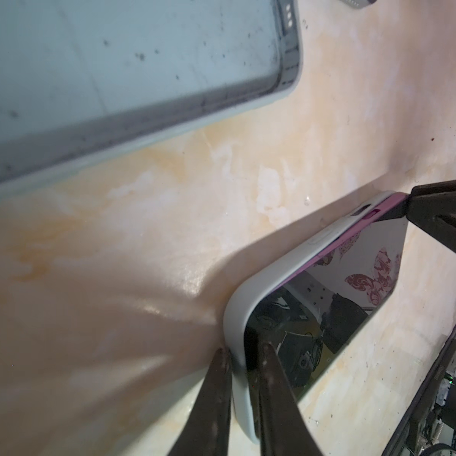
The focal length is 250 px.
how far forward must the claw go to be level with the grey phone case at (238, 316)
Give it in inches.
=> 0.2
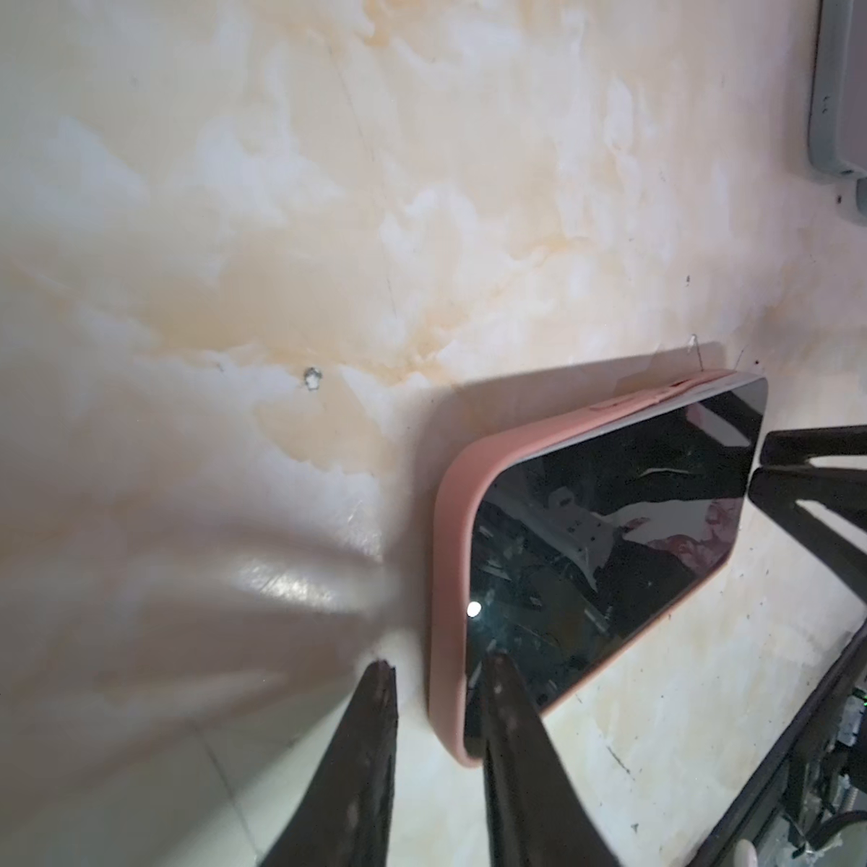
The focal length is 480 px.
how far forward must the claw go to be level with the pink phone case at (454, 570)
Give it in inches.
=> 0.6
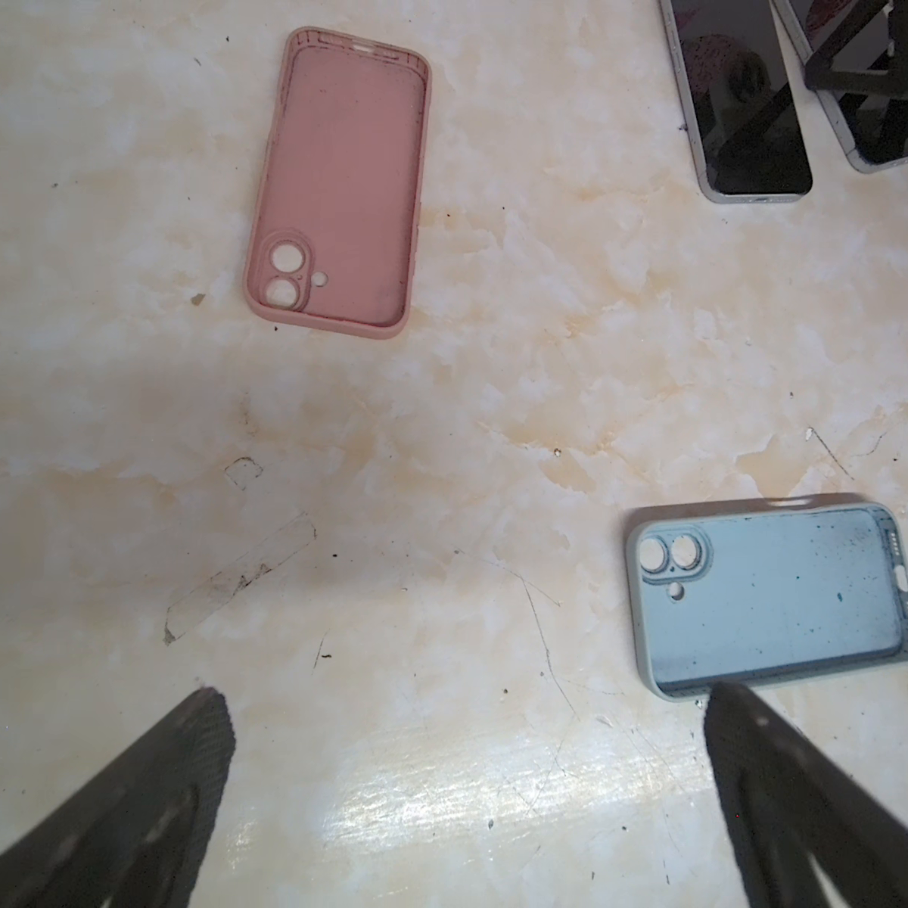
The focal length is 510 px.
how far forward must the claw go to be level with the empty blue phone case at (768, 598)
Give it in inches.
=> 4.9
